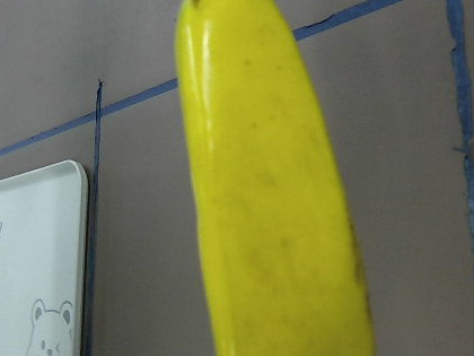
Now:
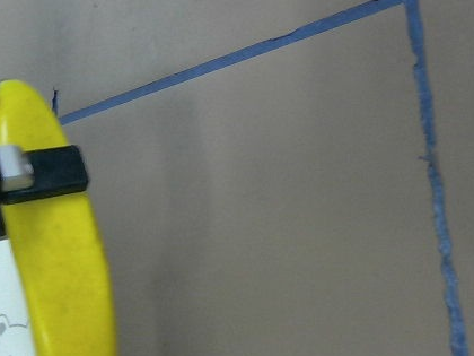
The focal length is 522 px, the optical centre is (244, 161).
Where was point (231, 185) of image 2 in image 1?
hidden
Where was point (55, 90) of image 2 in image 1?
[101, 82]
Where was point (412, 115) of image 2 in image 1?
[448, 104]
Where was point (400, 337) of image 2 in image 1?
[424, 344]
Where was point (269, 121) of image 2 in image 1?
hidden
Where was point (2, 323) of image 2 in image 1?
[39, 308]
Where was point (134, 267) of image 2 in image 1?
[162, 257]
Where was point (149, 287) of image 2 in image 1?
[174, 279]
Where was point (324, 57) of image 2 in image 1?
[358, 43]
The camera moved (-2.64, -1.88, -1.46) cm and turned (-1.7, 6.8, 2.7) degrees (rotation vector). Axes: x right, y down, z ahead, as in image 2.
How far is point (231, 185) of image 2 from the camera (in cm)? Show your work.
Match in image 1: hidden, so can't triangulate
Depth ~ 42.1 cm
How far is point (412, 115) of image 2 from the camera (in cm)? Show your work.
Match in image 1: (448, 104)
Lens distortion: small
With the camera's turn undone = (448, 104) rotated by (1.7, -6.8, -2.7) degrees = (377, 83)
Parallax in x = 377 - 412 = -35 px
Pixels from centre = 377 - 244 = 133 px
Depth = (focal length * move right - pixels from centre * move ahead) / parallax = (522 * (-2.64) - 133 * (-1.46)) / (-35) = (-1378.08 - (-194.18)) / (-35) = -1183.9 / (-35) = 33.8 cm
